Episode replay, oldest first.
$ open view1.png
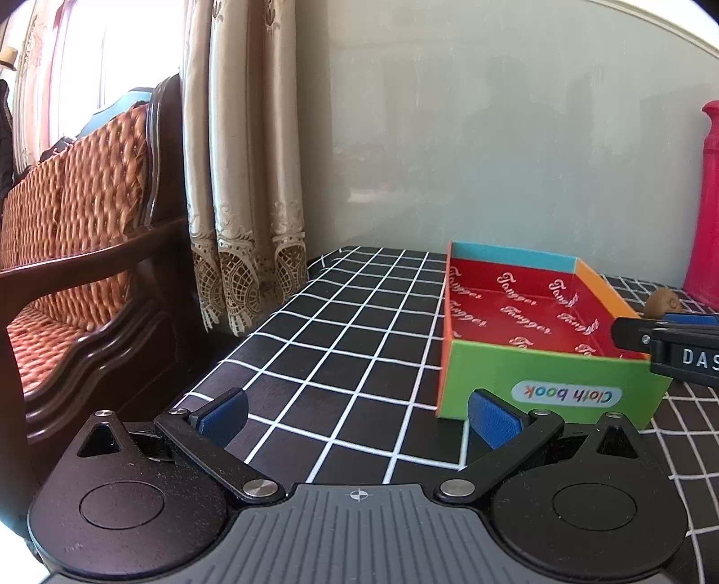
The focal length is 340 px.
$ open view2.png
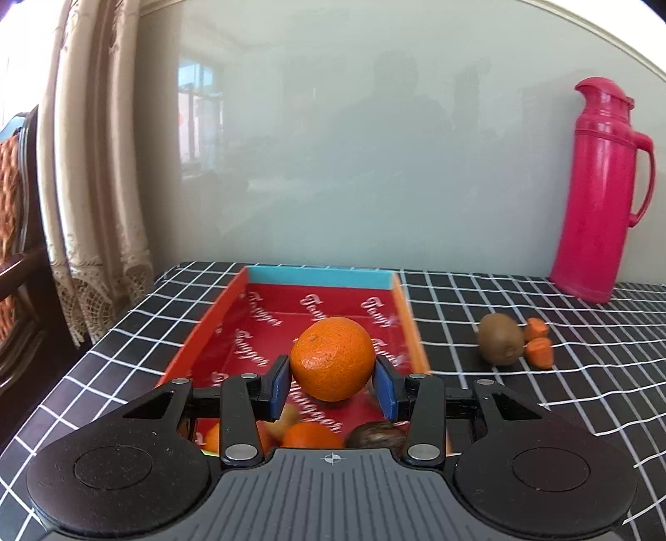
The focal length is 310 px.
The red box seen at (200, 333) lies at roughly 237 mm from the camera.
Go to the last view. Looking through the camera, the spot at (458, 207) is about 500 mm away.
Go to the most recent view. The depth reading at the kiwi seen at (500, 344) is 265 mm.
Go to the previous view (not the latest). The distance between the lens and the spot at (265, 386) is 244 mm.
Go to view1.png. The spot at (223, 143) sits 471 mm from the camera.
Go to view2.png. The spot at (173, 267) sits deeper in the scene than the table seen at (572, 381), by 294 mm.
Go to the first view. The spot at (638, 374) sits 156 mm from the camera.
